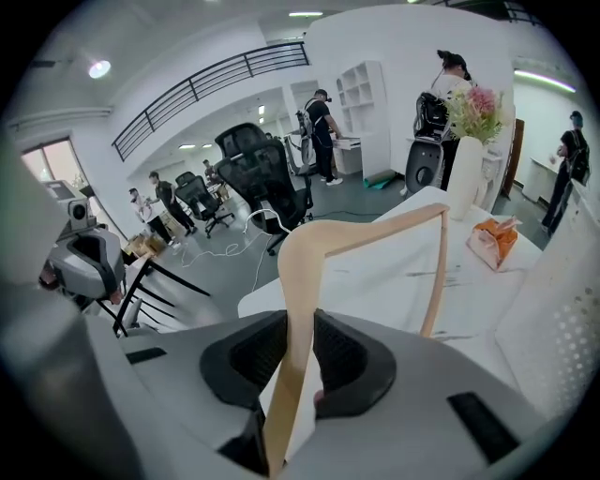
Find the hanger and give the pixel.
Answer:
(309, 281)

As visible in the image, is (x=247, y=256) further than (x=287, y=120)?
No

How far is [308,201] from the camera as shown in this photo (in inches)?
49.99

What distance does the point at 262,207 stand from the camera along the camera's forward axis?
1034 millimetres

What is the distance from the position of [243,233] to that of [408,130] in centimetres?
284.3

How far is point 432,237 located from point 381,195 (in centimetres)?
185.8

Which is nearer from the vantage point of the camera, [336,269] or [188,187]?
[336,269]

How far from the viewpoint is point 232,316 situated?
1077 mm

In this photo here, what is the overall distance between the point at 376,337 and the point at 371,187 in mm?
2394

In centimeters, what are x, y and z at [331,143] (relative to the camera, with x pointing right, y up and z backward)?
(49.9, 161.3, -204.7)

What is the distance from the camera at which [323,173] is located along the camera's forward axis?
2.421 m

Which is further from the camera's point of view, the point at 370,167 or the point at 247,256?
the point at 370,167

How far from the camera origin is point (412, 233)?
272 millimetres

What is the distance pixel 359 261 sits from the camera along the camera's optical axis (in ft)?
0.880

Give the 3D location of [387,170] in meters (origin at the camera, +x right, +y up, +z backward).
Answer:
(1.485, 1.228, -2.069)

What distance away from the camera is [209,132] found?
3.100 meters

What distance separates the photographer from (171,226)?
2974mm

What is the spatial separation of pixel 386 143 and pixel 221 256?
3.017 m
